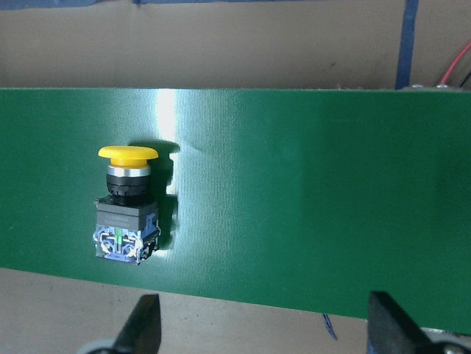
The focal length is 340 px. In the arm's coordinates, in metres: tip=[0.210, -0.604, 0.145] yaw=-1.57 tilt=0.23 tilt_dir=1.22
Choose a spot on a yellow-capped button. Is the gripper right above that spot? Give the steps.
Yellow-capped button: at (125, 156)
Going straight down, the gripper lands at: (279, 256)
Offset right in the image ~ -0.098 m
Offset up in the image ~ 0.071 m
Image right, in the arm's axes = (cos(yaw), sin(yaw)) = (cos(-1.57), sin(-1.57)) = (0.001, -1.000)
Image up, in the arm's axes = (-sin(yaw), cos(yaw)) = (1.000, 0.001)
Move = offset right * image right + offset up * image up = -0.098 * (0.001, -1.000) + 0.071 * (1.000, 0.001) = (0.071, 0.098) m
Target = tip + move = (0.210, -0.604) + (0.071, 0.098) = (0.281, -0.506) m
Distance to move = sqrt(0.071**2 + 0.098**2) = 0.121 m
Lined up (within 0.02 m)? 0.121 >= 0.02, so no
